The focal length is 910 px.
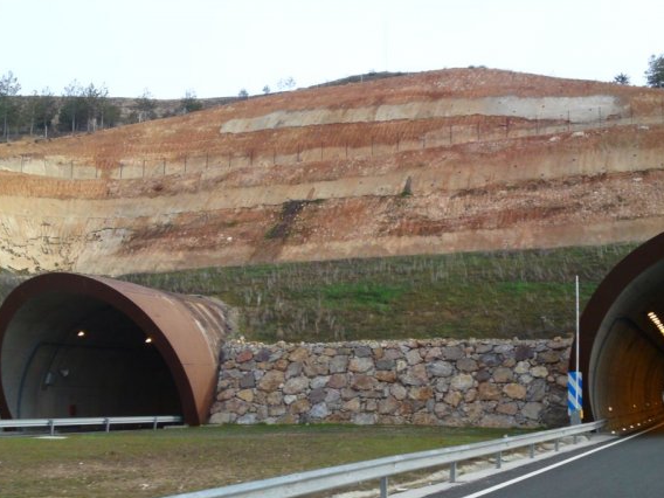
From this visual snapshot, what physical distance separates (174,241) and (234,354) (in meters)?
32.1

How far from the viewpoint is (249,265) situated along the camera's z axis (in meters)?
55.5

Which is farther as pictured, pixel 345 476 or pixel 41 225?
pixel 41 225

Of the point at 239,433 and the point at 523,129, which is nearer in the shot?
the point at 239,433

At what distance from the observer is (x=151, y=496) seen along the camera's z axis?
1222cm

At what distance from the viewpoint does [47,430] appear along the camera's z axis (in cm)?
3034

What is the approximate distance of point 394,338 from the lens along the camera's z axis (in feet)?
115

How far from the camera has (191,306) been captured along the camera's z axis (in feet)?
113

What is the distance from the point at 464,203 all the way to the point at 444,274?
17.5 m

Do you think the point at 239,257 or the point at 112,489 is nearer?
the point at 112,489

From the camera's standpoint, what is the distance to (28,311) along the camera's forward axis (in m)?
31.1

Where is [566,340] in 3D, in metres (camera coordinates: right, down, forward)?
(7.57, 2.97, 29.47)

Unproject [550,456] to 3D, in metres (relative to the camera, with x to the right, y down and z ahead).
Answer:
(4.88, 4.64, 20.38)

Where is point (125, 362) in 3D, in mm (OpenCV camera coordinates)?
(-8683, 4796, 38143)

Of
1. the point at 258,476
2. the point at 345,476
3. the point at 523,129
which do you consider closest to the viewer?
the point at 345,476

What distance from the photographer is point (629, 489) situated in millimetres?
13692

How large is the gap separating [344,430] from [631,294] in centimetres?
959

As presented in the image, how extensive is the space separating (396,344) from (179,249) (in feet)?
110

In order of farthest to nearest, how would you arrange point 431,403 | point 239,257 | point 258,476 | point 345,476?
1. point 239,257
2. point 431,403
3. point 258,476
4. point 345,476

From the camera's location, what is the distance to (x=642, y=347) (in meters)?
39.1

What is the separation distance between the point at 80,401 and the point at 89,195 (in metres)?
41.8

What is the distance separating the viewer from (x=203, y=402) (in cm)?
3143

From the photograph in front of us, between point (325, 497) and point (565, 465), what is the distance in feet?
22.6
